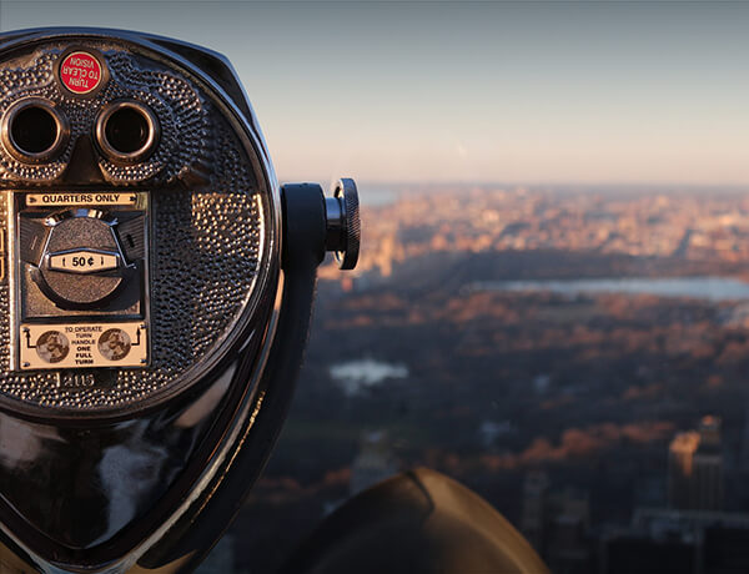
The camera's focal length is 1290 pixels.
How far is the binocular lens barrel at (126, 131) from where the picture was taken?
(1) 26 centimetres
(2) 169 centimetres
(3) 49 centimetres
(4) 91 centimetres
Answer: (4)
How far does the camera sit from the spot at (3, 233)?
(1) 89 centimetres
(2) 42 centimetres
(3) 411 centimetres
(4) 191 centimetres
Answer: (1)
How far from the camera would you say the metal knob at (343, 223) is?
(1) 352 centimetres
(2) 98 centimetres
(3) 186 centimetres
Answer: (2)
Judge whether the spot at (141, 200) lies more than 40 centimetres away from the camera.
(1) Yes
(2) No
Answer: (1)
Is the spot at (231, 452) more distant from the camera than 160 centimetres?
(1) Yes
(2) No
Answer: (2)
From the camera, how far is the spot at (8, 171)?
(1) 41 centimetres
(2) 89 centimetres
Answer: (2)
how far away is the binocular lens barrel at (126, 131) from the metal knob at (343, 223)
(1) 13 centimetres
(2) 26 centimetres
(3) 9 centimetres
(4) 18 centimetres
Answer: (4)
